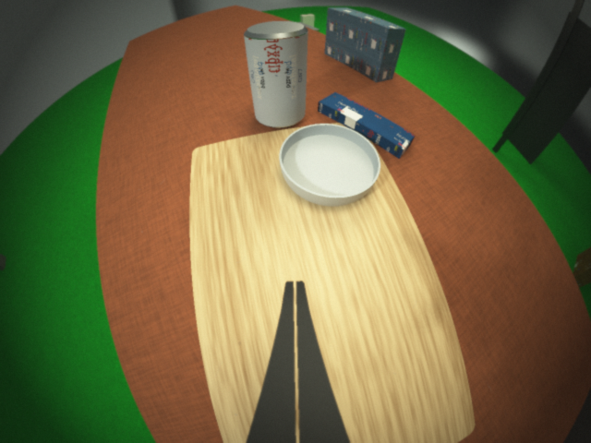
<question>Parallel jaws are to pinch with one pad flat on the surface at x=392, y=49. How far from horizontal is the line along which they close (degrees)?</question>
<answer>0</answer>
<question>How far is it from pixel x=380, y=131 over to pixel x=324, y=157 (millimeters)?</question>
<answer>79</answer>
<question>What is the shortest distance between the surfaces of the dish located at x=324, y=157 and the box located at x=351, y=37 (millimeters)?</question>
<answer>182</answer>
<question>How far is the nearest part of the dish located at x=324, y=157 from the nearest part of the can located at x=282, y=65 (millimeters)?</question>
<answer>26</answer>
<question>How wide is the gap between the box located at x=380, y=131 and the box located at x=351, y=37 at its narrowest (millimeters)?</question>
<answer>114</answer>
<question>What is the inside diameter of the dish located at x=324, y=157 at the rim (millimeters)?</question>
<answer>99</answer>
